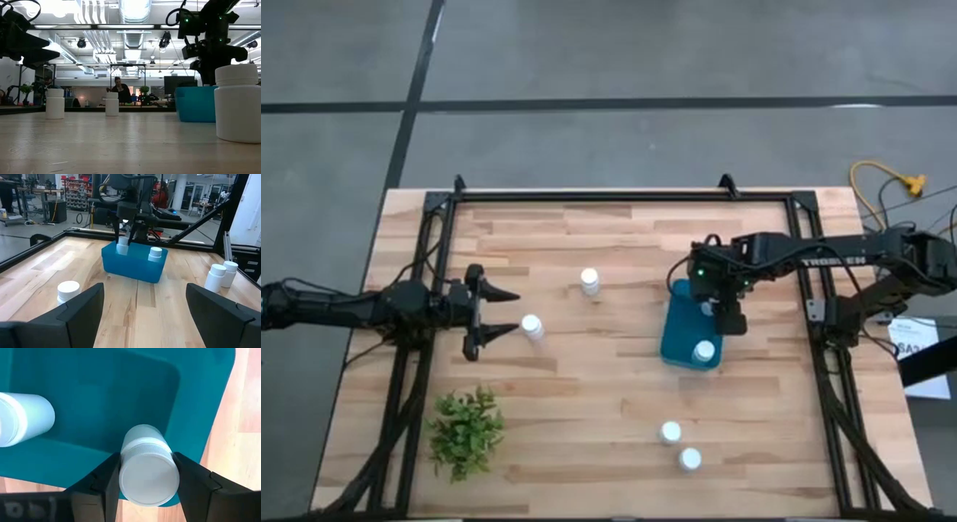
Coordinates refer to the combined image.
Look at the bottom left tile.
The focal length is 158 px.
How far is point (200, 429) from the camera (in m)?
0.176
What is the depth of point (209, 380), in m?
0.165
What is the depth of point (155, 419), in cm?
17.2
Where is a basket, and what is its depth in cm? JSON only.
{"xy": [102, 401], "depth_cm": 16.4}
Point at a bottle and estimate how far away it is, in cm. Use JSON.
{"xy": [147, 468], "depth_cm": 8.6}
